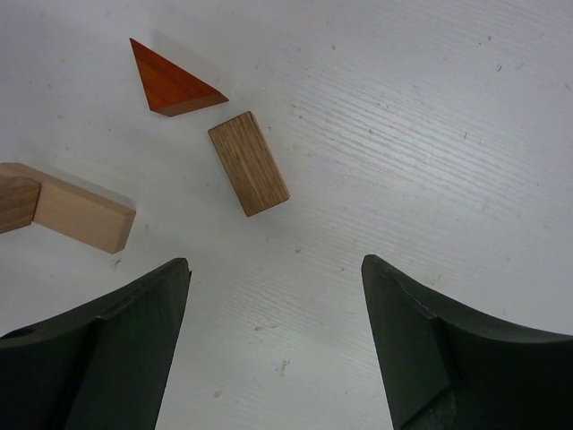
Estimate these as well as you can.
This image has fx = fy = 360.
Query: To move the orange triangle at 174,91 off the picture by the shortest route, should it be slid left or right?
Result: left
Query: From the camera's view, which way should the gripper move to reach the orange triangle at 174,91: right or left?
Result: left
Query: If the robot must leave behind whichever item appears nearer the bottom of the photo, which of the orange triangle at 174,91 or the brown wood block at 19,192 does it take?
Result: the orange triangle
